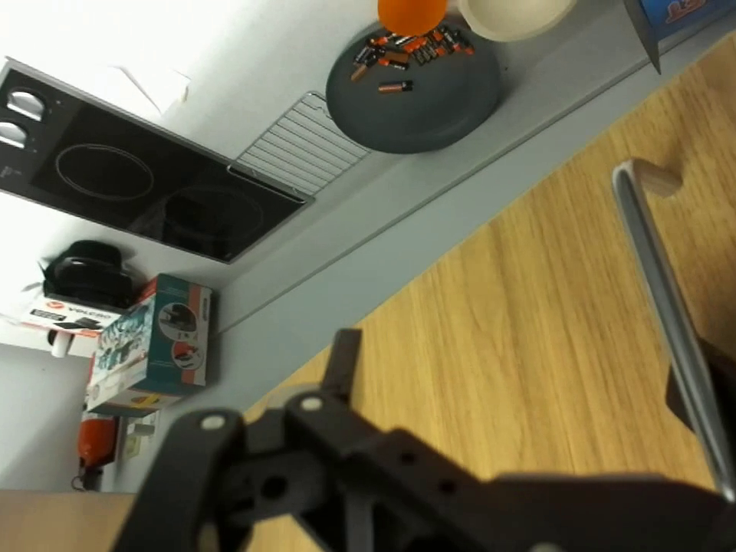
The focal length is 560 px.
Estimate depth: the metal bar handle seen at x=671, y=314. Give it in inches. Leave out the unit.
5.5
Estimate depth: the spot at x=272, y=445. Give it in inches. Leave out the unit.
4.5
Estimate depth: the black cooktop seen at x=133, y=164. Give it in inches. Leave out the unit.
38.0
